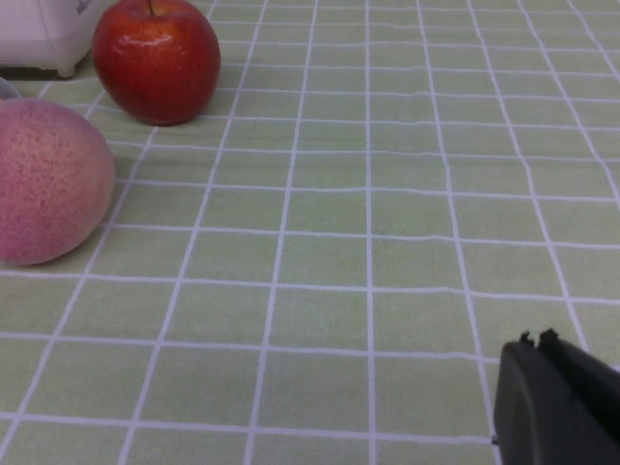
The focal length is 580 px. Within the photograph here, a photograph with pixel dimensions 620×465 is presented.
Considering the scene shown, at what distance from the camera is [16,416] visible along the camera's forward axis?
0.783 feet

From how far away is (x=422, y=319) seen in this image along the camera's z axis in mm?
275

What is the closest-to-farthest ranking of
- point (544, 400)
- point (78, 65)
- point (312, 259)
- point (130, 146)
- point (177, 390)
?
1. point (544, 400)
2. point (177, 390)
3. point (312, 259)
4. point (130, 146)
5. point (78, 65)

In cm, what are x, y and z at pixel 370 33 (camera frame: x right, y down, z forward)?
(5.2, -17.2, 51.1)

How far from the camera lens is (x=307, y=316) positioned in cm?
27.7

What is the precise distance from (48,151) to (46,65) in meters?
0.194

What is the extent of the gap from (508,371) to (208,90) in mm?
327

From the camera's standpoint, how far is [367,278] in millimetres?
295

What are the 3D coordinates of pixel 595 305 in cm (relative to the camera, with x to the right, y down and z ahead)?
(13.6, 3.5, 28.1)

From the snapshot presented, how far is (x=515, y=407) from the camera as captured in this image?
8.9 cm

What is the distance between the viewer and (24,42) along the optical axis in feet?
1.333

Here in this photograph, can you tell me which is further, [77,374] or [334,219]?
[334,219]

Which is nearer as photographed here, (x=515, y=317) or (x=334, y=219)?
(x=515, y=317)

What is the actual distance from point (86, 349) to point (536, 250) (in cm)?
22.9

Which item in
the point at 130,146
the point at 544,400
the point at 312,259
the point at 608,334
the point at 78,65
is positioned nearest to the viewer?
the point at 544,400

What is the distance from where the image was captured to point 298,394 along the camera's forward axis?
24.5 cm

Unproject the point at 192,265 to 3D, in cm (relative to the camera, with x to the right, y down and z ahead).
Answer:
(-6.1, 1.7, 30.3)

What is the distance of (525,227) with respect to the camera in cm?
32.4

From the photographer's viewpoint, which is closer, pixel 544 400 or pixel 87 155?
pixel 544 400

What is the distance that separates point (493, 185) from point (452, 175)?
25 mm

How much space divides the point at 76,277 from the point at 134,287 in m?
0.032

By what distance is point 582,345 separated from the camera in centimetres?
26.4

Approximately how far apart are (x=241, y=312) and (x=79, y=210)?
3.60 inches
